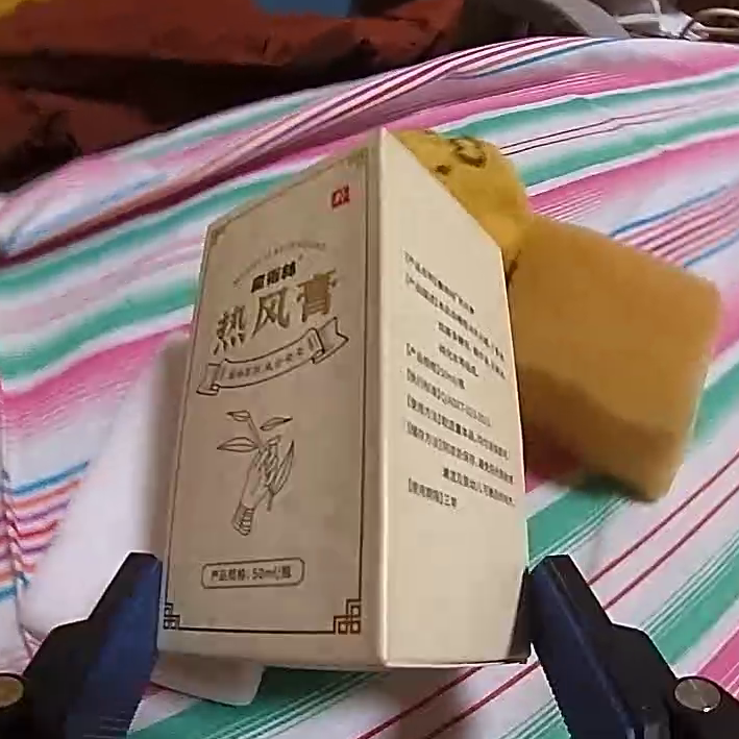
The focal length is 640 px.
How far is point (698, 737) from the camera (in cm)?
6.3
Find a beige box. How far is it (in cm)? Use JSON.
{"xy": [347, 489], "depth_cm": 9.5}
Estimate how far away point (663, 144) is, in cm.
30.4
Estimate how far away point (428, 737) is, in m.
0.126
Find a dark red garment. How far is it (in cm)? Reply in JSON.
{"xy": [116, 60], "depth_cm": 33.2}
